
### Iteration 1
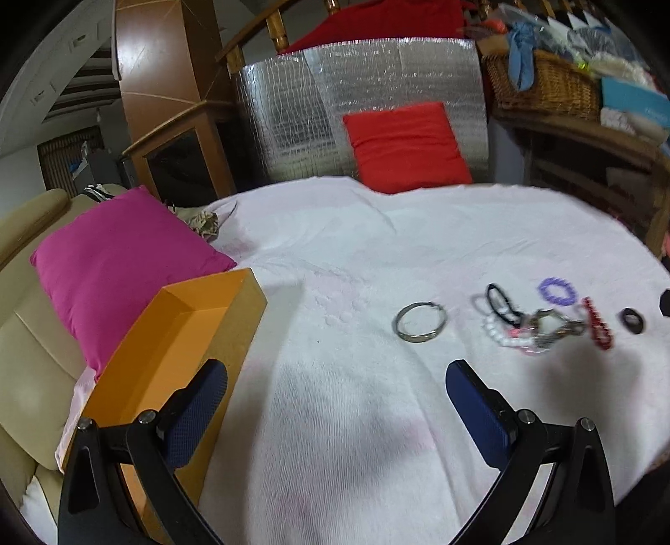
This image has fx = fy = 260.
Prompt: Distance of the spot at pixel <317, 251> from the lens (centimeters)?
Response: Approx. 48.1 cm


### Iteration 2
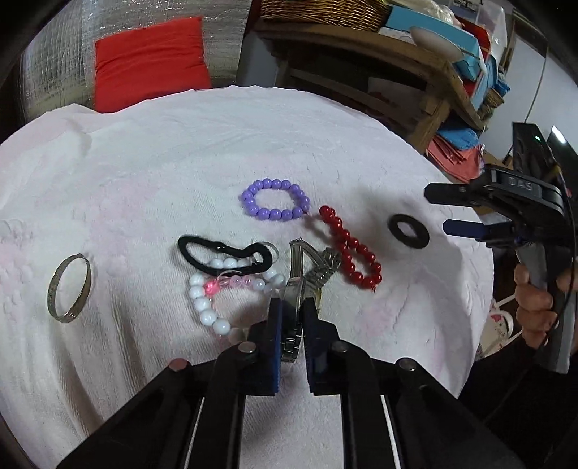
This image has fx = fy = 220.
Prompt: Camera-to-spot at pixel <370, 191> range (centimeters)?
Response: Approx. 24.5 cm

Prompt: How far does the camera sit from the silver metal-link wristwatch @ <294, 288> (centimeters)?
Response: Approx. 12.7 cm

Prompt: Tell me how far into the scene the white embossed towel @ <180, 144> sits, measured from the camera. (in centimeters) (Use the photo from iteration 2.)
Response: Approx. 23.2 cm

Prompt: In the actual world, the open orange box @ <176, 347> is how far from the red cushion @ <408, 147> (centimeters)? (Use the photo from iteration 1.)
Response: Approx. 87.6 cm


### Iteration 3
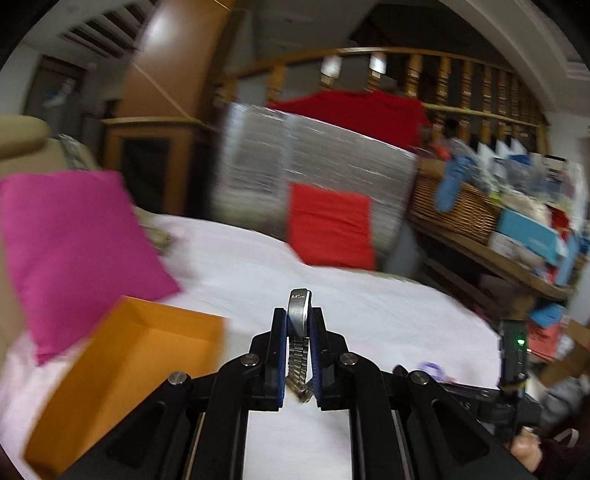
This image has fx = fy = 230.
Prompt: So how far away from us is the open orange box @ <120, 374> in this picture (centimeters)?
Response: Approx. 23.1 cm

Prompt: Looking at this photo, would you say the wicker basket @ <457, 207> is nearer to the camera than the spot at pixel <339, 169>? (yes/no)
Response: Yes

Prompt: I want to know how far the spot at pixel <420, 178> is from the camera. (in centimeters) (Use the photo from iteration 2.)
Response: Approx. 32.2 cm

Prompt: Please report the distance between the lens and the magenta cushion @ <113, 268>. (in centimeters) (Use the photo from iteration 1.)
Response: Approx. 33.5 cm


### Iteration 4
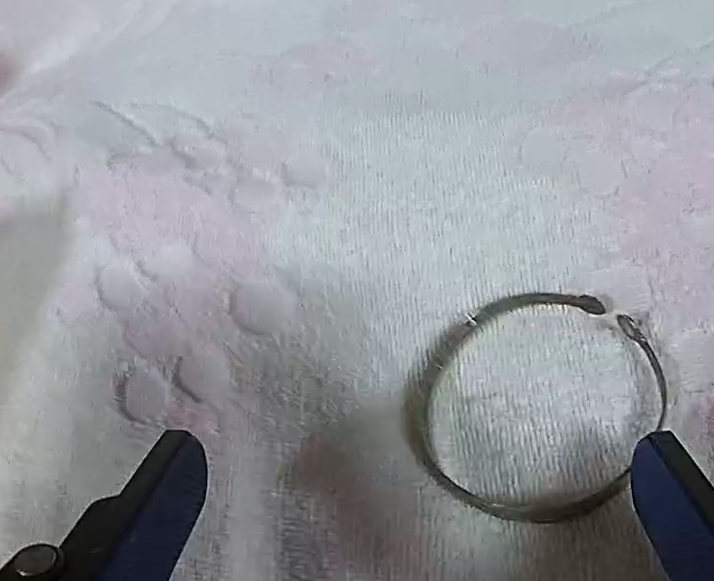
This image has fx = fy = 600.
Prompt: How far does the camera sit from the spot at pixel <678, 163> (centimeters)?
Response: Approx. 16.1 cm

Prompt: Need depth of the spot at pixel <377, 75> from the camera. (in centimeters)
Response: Approx. 22.2 cm

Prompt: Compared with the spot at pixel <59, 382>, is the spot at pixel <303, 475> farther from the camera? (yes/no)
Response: No

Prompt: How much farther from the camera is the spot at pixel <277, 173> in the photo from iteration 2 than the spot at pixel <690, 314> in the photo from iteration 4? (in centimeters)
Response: 8.6 cm

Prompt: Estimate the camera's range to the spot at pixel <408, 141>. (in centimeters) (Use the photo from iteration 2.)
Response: Approx. 58.3 cm

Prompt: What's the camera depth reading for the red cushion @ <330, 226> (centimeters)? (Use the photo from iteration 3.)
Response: Approx. 100.5 cm

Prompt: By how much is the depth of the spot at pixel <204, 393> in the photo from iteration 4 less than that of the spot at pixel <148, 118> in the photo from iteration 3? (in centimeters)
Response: 53.1 cm

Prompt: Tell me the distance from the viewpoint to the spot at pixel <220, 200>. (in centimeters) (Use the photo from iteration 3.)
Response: Approx. 108.3 cm

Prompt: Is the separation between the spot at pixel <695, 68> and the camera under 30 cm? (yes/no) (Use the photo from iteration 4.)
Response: Yes

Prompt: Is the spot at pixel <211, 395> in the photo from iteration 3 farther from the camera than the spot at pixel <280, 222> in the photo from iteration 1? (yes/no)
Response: No

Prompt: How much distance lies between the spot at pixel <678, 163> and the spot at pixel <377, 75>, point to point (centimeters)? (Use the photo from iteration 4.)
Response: Approx. 11.9 cm

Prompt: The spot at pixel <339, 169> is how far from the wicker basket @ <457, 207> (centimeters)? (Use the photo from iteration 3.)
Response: Approx. 57.7 cm

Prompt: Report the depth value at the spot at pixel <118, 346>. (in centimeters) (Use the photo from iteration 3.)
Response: Approx. 27.7 cm

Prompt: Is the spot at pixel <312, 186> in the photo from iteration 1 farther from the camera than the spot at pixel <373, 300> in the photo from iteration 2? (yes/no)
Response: Yes

